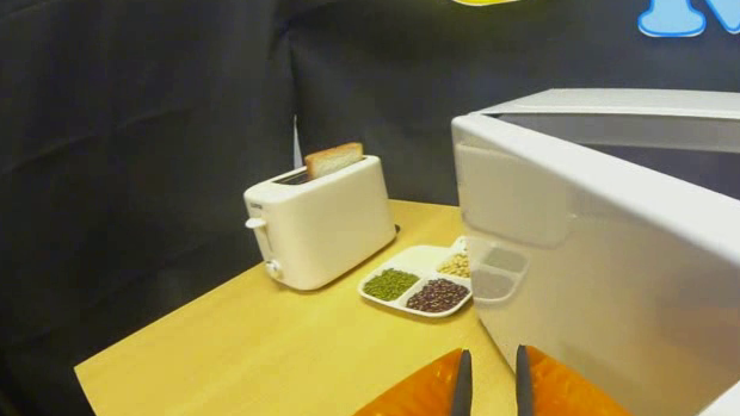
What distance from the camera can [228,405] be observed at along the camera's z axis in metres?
0.361

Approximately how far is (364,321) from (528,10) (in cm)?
62.6

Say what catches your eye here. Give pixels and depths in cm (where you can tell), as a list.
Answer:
- microwave door [680, 279]
- white toaster [319, 222]: 55.2 cm
- white divided tray [423, 279]: 51.8 cm
- wooden table [252, 361]: 43.5 cm

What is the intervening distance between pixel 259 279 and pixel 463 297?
361 millimetres

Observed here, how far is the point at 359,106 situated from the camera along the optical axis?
0.883m

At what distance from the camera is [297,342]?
458 mm

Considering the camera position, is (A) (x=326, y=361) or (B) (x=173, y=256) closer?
(A) (x=326, y=361)

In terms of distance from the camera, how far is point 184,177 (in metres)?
0.828

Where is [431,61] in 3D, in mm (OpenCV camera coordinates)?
(107, -336, 727)

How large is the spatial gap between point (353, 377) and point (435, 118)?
23.26 inches

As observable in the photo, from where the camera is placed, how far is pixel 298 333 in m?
0.477

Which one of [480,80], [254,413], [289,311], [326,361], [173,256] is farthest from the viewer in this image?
[173,256]

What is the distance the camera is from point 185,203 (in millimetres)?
838

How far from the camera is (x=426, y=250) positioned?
605mm

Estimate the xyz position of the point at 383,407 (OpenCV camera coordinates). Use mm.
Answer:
(-1, 68, 105)

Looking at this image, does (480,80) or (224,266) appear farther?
(224,266)

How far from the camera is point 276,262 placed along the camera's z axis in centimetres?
55.9

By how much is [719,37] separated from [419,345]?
0.657 metres
